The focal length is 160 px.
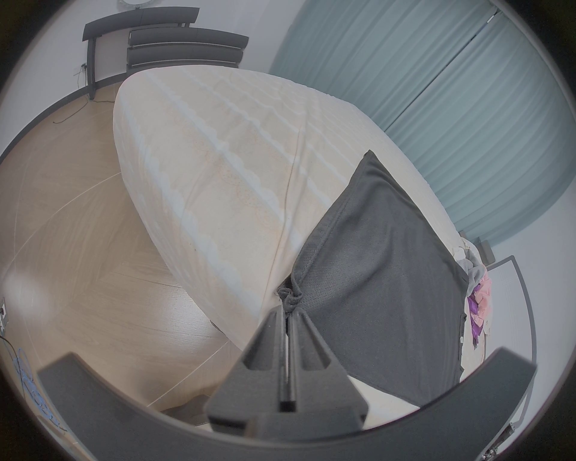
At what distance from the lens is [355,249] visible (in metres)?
0.166

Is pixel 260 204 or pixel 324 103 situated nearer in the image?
pixel 260 204

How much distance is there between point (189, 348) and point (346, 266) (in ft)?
1.687

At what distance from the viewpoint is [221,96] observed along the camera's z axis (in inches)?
8.39

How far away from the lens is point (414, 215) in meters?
0.318

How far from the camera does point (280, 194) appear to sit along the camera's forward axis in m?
0.165

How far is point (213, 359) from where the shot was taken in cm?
36.4

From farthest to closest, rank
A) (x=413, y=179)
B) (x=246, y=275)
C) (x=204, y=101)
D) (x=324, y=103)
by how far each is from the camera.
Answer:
(x=413, y=179) → (x=324, y=103) → (x=204, y=101) → (x=246, y=275)

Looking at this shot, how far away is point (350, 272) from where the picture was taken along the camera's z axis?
148mm

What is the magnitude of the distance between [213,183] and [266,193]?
0.054m

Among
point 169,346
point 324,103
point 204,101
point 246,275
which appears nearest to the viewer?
point 246,275

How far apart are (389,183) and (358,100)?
1515 mm

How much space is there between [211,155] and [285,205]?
0.097 meters

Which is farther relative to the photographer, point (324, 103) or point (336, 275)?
point (324, 103)

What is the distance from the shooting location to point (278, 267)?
0.130 meters

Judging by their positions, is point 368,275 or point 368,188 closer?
point 368,275

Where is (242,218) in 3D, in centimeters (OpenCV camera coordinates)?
(-4.0, -1.1, 13.6)

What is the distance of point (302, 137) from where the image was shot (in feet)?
0.805

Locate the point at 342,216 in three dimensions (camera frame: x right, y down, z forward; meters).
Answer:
(0.067, -0.017, 0.183)

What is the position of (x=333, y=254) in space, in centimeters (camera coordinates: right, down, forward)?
(4.5, 2.4, 14.9)

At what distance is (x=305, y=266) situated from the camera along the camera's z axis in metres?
0.131

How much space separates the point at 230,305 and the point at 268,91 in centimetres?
46.2

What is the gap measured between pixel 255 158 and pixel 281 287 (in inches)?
5.75
